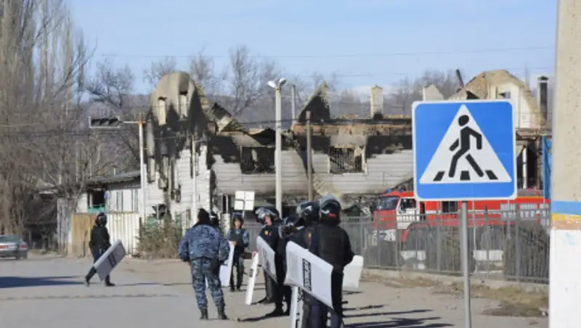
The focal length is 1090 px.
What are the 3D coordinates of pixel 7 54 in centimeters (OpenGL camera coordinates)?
(-1690, 653, -6531)

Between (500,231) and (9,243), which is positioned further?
(9,243)

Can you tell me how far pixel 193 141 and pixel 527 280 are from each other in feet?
117

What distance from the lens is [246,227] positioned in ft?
146

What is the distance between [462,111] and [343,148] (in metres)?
48.6

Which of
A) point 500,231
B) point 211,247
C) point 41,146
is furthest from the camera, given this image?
point 41,146

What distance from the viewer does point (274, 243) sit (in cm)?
1862

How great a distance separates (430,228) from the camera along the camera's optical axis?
26.1 metres

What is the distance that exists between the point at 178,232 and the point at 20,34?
2400cm

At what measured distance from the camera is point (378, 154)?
56.8m

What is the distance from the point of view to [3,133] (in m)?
66.2

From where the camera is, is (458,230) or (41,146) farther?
(41,146)

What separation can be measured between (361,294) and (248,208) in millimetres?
20659

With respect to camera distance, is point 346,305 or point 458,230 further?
point 458,230

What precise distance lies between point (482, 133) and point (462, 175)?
1.22 feet

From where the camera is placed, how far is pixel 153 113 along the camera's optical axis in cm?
6181

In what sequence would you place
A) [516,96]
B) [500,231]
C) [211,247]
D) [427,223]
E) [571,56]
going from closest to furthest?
1. [571,56]
2. [211,247]
3. [500,231]
4. [427,223]
5. [516,96]

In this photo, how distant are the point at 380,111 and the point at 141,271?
2253 centimetres

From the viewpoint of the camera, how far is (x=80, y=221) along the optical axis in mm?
62344

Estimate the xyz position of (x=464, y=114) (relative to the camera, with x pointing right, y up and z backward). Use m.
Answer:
(1.39, 0.40, -8.74)

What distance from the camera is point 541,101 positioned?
57719 mm

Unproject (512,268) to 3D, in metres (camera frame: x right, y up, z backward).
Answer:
(4.34, -2.05, -21.39)

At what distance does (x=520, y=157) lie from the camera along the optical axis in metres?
53.4
